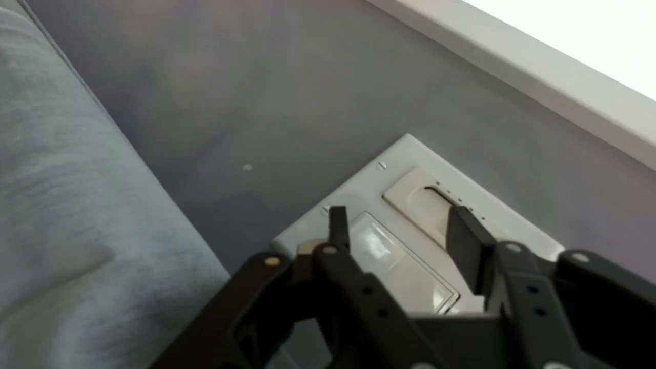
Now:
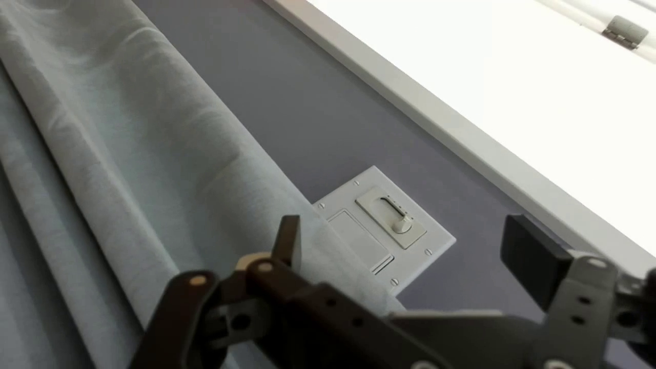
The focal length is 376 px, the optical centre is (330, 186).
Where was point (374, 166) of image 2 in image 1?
[408, 134]
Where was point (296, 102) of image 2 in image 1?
[281, 51]
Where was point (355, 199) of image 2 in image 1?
[383, 193]
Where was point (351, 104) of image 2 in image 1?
[364, 44]
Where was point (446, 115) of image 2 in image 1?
[514, 41]
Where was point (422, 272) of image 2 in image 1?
hidden
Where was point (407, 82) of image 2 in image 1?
[446, 0]
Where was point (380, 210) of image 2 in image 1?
[425, 209]
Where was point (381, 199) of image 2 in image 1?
[426, 188]
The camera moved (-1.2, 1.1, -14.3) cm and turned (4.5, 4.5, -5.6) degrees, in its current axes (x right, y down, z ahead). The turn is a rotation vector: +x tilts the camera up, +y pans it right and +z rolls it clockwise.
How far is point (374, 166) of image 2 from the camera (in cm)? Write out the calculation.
Match in image 1: (408, 134)
Lens distortion: small
Without the rotation = (408, 134) rotated by (-4.5, -4.5, 5.6) degrees = (380, 171)
Parallax in x = 380 - 374 = 6 px, too small to triangulate
Estimated depth: about 39.1 cm
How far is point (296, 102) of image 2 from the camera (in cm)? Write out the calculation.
Match in image 1: (281, 51)
Lens distortion: small
Without the rotation = (281, 51) rotated by (-4.5, -4.5, 5.6) degrees = (264, 77)
Parallax in x = 264 - 296 = -32 px
Pixels from centre = 264 - 330 = -66 px
Depth = (focal length * move right - pixels from centre * move ahead) / parallax = (376 * (-1.2) - (-66) * (-14.3)) / (-32) = (-451.2 - 943.8) / (-32) = -1395 / (-32) = 43.6 cm
